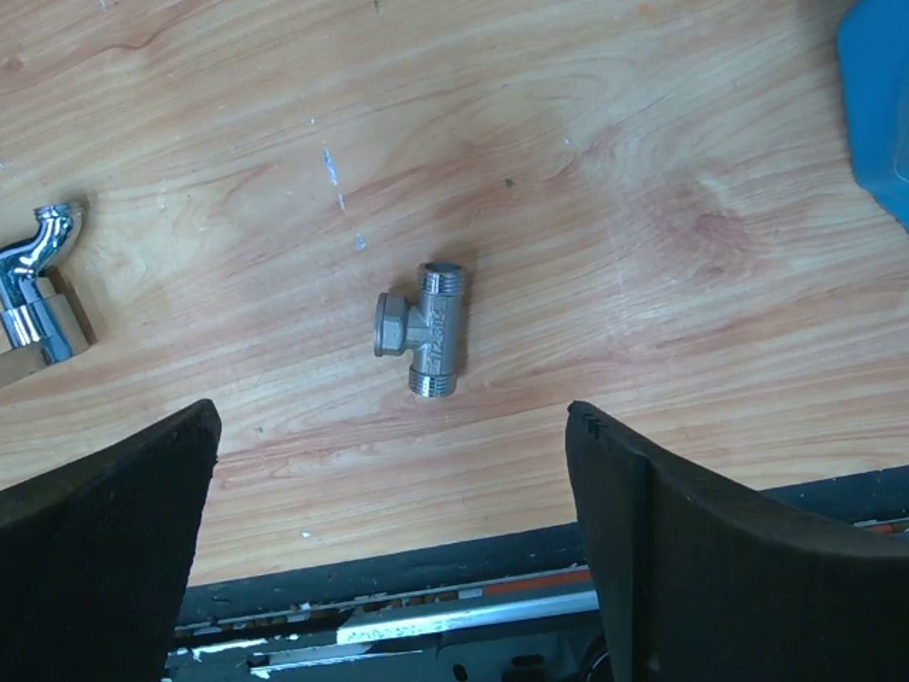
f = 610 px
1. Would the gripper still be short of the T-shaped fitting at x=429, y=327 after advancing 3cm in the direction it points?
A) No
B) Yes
B) Yes
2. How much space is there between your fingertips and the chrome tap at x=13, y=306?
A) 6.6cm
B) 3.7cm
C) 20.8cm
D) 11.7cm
C) 20.8cm
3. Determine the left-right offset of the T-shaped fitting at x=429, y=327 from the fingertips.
right by 1.0cm
